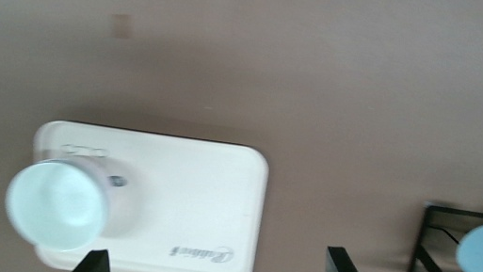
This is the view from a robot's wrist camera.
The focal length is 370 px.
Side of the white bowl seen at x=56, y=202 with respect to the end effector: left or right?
left
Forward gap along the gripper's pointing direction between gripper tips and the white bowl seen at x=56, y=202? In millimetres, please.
320
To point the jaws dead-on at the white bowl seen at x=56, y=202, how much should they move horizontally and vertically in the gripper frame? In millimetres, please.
left: 242, down: 82
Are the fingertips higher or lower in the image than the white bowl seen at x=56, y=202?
lower
